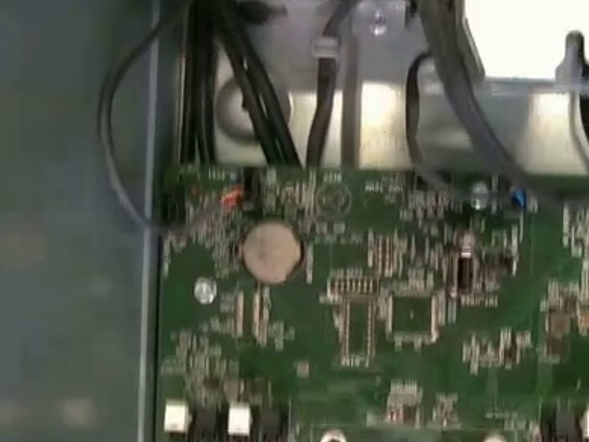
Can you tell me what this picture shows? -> It shows a green circuit board with a round coin battery and many small components, with dark cables running over bare metal above it and a grey surface to the left.
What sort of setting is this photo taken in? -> It looks like the inside of an opened piece of electronic equipment, with metal parts around the insides.
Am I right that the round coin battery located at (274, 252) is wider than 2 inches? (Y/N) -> N
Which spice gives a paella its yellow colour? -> Saffron
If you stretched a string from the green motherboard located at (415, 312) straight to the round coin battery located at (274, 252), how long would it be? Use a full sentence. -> A string stretched from the green motherboard located at (415, 312) to the round coin battery located at (274, 252) would measure 2.1 inches.
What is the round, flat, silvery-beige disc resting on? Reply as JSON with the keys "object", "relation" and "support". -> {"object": "round flat disc", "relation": "on", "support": "green circuit board"}
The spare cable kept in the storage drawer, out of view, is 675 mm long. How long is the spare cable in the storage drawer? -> The spare cable in the storage drawer is 675 mm long.
